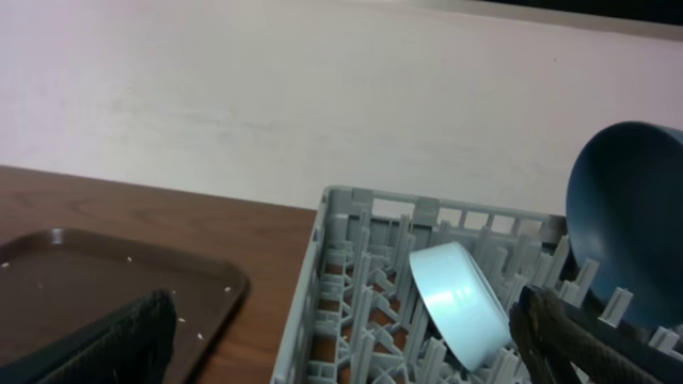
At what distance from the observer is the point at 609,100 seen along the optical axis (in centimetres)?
55.1

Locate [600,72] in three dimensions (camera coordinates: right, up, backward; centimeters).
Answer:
(41.2, 18.6, -53.9)

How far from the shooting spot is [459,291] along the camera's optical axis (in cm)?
28.8

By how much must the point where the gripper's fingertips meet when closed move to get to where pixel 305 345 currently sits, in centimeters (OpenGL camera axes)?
(-2.7, -9.3, -19.0)

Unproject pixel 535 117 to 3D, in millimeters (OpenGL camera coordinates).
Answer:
(325, 120, -567)

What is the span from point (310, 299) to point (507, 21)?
50.2cm

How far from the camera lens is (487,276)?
47.4cm

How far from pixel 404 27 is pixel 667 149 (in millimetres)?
364

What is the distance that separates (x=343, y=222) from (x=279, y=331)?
18.6 centimetres

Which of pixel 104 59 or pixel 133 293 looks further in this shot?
pixel 104 59

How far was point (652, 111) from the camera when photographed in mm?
553

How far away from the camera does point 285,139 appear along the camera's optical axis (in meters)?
0.598

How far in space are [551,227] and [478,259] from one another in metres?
0.114

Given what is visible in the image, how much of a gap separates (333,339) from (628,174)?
36.7 cm

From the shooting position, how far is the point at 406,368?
31.7cm

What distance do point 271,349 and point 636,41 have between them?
2.204 ft

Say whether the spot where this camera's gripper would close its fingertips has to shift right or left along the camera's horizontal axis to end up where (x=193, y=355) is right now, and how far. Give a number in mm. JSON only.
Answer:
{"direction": "left", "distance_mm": 132}

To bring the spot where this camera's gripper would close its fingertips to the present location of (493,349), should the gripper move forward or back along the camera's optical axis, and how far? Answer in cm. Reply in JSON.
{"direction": "forward", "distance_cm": 19.0}

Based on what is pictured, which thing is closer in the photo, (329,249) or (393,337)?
(393,337)

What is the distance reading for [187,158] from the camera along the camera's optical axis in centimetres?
61.9

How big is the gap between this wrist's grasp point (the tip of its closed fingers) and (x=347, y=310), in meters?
0.307

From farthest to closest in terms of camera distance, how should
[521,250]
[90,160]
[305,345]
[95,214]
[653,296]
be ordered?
[90,160] → [95,214] → [521,250] → [653,296] → [305,345]

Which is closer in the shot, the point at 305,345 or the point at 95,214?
the point at 305,345

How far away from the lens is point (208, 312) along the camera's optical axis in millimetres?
372

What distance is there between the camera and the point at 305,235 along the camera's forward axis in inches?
21.71

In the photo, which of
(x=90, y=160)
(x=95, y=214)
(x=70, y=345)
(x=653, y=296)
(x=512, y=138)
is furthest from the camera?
(x=90, y=160)

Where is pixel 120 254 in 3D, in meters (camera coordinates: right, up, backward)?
(-0.281, -0.082, -0.442)
